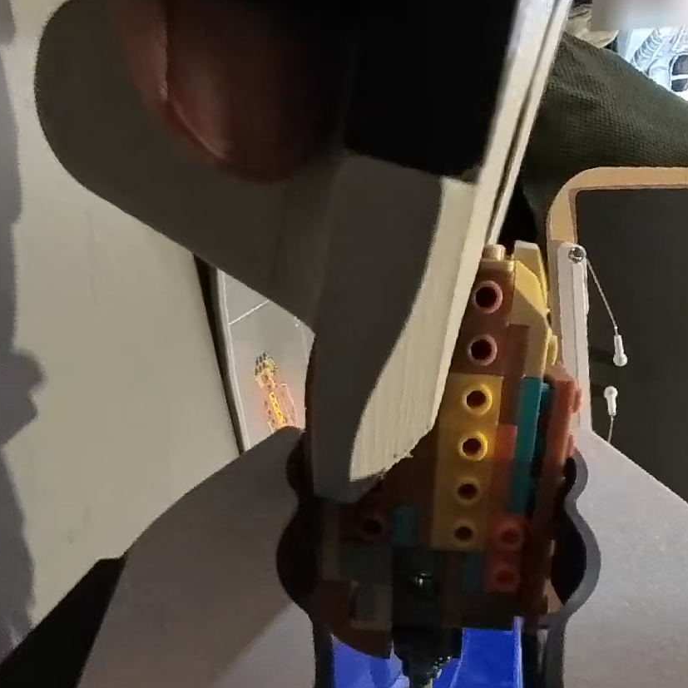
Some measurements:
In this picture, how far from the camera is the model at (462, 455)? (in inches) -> 4.2 inches
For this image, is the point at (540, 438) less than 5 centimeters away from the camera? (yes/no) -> No
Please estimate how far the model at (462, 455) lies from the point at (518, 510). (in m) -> 0.014 meters
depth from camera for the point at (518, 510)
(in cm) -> 10.7 centimeters
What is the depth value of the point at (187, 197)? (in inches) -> 3.7 inches
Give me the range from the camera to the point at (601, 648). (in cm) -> 7.0 centimeters
